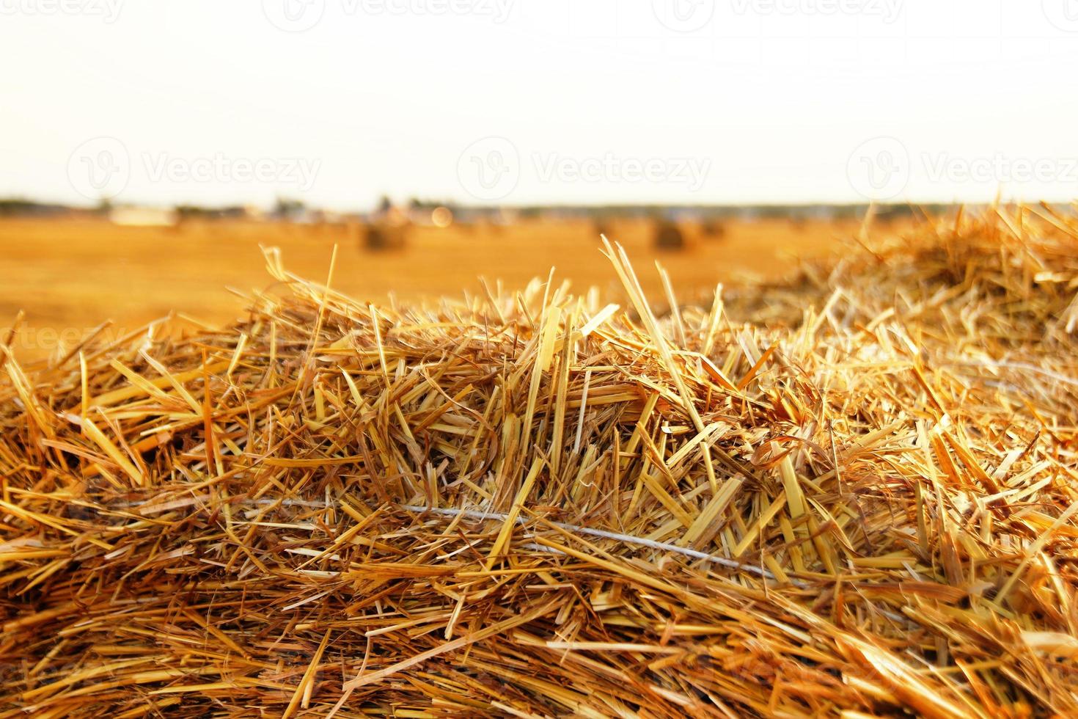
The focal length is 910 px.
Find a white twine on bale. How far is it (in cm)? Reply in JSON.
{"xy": [605, 534], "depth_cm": 54.1}
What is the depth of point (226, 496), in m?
0.605
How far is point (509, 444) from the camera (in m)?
0.580
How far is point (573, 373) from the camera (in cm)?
60.3
